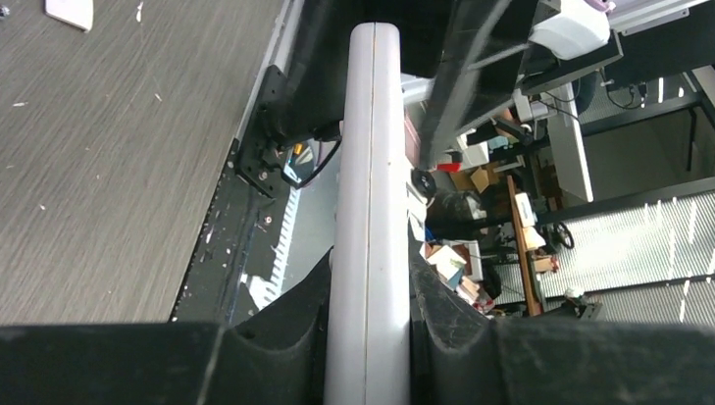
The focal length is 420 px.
**Question:** Would you say the surface at x=615, y=287 sits under 470 centimeters away from the camera?
1: Yes
2: No
**Answer:** 1

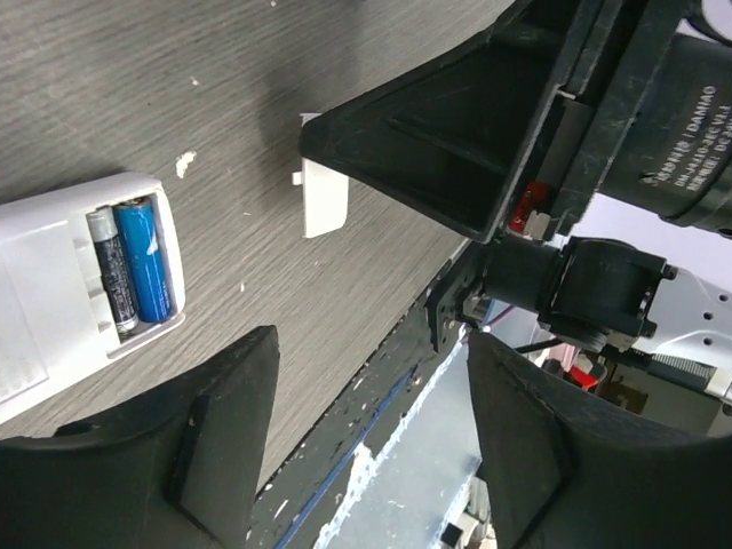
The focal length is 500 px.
**Question:** Would you say the surface at x=279, y=471 sits under 50 centimeters away from the camera?
1: No
2: Yes
**Answer:** 2

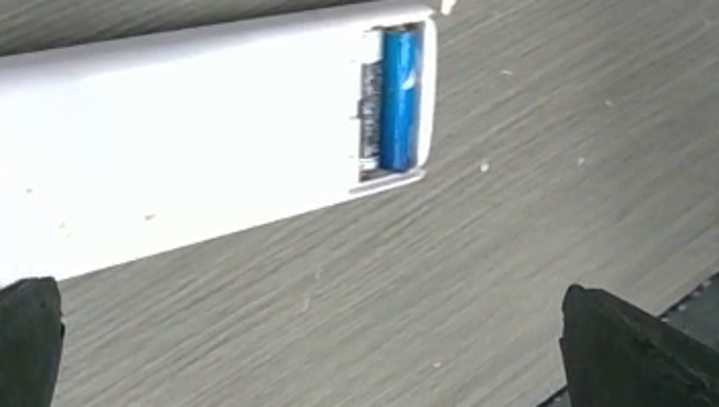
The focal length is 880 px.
**Question:** Would you say the surface at x=53, y=161 sits under 14 centimeters away from the camera?
1: Yes
2: No
**Answer:** 2

